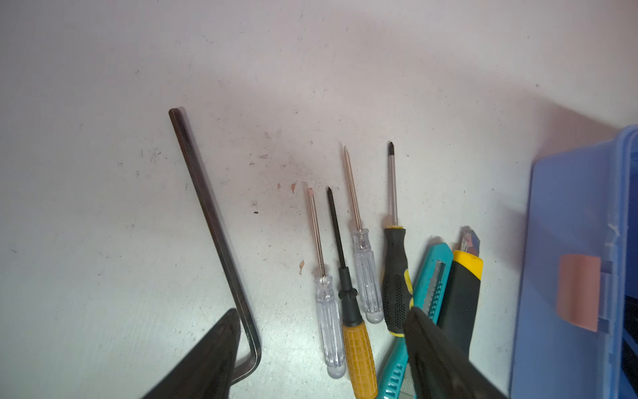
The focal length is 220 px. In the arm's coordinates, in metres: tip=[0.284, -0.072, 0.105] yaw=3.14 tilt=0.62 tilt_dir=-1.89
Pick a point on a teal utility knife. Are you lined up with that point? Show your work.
Teal utility knife: pixel (431, 276)
Going straight down, the gripper lands at: (294, 274)
Error right in the image ≈ 0.124 m
Error up in the image ≈ -0.006 m
Image right, in the arm's axes = (cos(yaw), sin(yaw)) = (cos(3.14), sin(3.14)) = (-1.000, 0.002)
Image up, in the arm's axes = (-sin(yaw), cos(yaw)) = (-0.002, -1.000)
Move = error right · image right + error up · image up = 0.124 · (-1.000, 0.002) + (-0.006) · (-0.002, -1.000) = (-0.124, 0.006) m
Target = tip + move = (0.284, -0.072) + (-0.124, 0.006) = (0.160, -0.066) m
Distance to move = √((-0.124)² + 0.006²) = 0.124 m
Lined up (within 0.02 m)? 0.124 ≥ 0.02, so no
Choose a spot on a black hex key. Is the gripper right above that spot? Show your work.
Black hex key: pixel (207, 207)
Going straight down, the gripper lands at: (294, 274)
Error right in the image ≈ -0.069 m
Error up in the image ≈ 0.053 m
Image right, in the arm's axes = (cos(yaw), sin(yaw)) = (cos(3.14), sin(3.14)) = (-1.000, 0.002)
Image up, in the arm's axes = (-sin(yaw), cos(yaw)) = (-0.002, -1.000)
Move = error right · image right + error up · image up = -0.069 · (-1.000, 0.002) + 0.053 · (-0.002, -1.000) = (0.069, -0.053) m
Target = tip + move = (0.284, -0.072) + (0.069, -0.053) = (0.353, -0.125) m
Distance to move = √(0.069² + (-0.053)²) = 0.087 m
Lined up (within 0.02 m)? 0.087 ≥ 0.02, so no
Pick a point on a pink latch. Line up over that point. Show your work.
Pink latch: pixel (578, 290)
Going straight down, the gripper lands at: (294, 274)
Error right in the image ≈ 0.200 m
Error up in the image ≈ -0.007 m
Image right, in the arm's axes = (cos(yaw), sin(yaw)) = (cos(3.14), sin(3.14)) = (-1.000, 0.002)
Image up, in the arm's axes = (-sin(yaw), cos(yaw)) = (-0.002, -1.000)
Move = error right · image right + error up · image up = 0.200 · (-1.000, 0.002) + (-0.007) · (-0.002, -1.000) = (-0.200, 0.007) m
Target = tip + move = (0.284, -0.072) + (-0.200, 0.007) = (0.084, -0.065) m
Distance to move = √((-0.200)² + 0.007²) = 0.200 m
Lined up before the move (within 0.02 m)? 0.200 ≥ 0.02, so no
